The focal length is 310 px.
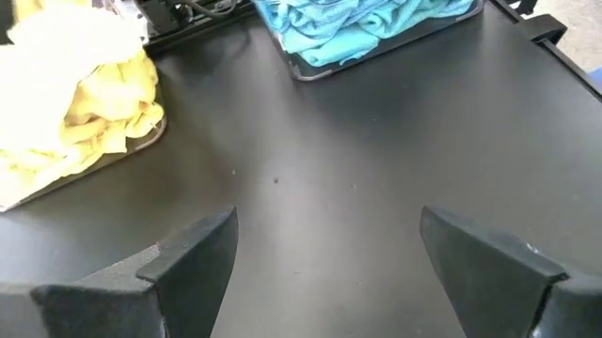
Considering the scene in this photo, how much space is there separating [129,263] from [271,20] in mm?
287

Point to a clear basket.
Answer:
(141, 141)

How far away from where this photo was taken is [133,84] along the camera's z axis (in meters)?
0.307

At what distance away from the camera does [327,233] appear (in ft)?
0.841

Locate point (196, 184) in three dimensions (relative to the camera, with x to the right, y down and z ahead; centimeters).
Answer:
(-10.8, 1.3, 30.7)

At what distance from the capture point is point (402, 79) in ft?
1.032

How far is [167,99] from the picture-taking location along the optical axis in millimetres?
373

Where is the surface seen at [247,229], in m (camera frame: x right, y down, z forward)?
(-0.050, 0.052, 0.273)

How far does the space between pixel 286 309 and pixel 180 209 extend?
14.2 centimetres

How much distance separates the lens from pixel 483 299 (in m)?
0.076

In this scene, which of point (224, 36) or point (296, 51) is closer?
point (296, 51)

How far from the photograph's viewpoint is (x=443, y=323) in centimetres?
21.1

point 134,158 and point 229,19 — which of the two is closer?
point 134,158

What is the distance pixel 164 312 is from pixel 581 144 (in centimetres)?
32.1

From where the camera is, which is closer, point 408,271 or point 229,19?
point 408,271

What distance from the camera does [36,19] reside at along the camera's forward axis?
0.243 metres

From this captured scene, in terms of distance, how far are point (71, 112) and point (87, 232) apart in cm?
12.1

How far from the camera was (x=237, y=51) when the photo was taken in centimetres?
38.7
